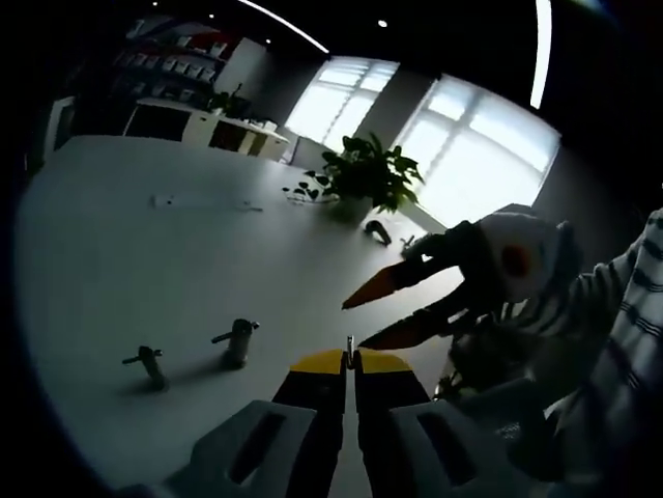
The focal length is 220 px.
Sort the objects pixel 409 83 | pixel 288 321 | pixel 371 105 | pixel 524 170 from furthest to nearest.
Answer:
pixel 371 105
pixel 409 83
pixel 524 170
pixel 288 321

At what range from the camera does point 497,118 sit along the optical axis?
1710mm

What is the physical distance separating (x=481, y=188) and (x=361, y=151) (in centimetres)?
185.4

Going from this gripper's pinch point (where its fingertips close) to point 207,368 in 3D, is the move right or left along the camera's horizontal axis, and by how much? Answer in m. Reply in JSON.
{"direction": "left", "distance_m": 0.149}

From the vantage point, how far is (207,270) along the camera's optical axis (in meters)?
0.283

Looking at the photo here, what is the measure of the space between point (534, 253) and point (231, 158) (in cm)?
100.8

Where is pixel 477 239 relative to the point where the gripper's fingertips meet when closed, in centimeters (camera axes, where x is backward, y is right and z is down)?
(-4.6, 10.6, -7.1)

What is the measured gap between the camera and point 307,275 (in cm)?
41.7

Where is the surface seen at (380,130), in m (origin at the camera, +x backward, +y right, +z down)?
(-2.462, 0.430, -1.570)

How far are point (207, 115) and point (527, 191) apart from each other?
3663mm

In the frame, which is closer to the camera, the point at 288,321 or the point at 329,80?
the point at 288,321

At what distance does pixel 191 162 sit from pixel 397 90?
9.180 ft

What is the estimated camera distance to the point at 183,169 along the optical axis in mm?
483

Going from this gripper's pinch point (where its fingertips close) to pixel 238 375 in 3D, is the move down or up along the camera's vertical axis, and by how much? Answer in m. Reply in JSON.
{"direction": "down", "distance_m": 0.072}

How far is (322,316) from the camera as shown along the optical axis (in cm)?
34.4

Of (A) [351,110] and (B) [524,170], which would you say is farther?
(A) [351,110]

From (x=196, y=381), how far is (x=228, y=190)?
51.8cm

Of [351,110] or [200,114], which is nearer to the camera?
[200,114]

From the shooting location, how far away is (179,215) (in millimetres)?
333

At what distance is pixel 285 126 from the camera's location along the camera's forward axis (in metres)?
3.572

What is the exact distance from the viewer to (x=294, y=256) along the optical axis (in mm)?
447

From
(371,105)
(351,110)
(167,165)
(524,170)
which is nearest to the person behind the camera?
(167,165)

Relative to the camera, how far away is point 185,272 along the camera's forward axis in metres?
0.253

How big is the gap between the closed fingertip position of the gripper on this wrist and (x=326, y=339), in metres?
0.204

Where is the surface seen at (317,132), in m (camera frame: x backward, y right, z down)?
(-3.191, -0.481, -1.988)

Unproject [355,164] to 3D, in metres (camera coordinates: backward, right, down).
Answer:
(-0.779, 0.034, -0.335)

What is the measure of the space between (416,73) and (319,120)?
176.7 cm
